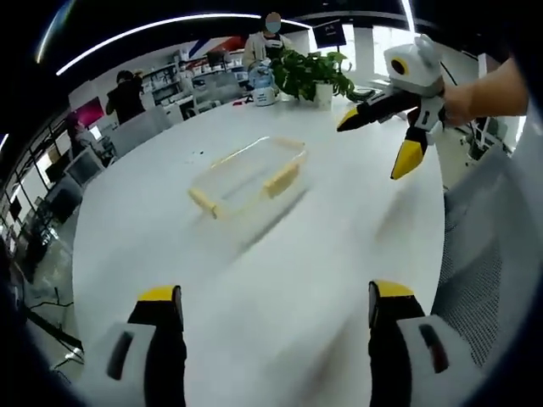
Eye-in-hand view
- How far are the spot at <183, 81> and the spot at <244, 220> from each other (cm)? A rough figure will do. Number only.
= 500
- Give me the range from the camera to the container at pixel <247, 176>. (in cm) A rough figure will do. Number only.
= 35
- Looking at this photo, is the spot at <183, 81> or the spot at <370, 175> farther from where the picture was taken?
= spot at <183, 81>
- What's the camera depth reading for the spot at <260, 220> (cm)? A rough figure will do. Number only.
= 27
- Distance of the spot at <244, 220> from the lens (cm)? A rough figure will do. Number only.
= 27
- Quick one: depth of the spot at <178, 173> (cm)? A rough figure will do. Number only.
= 41
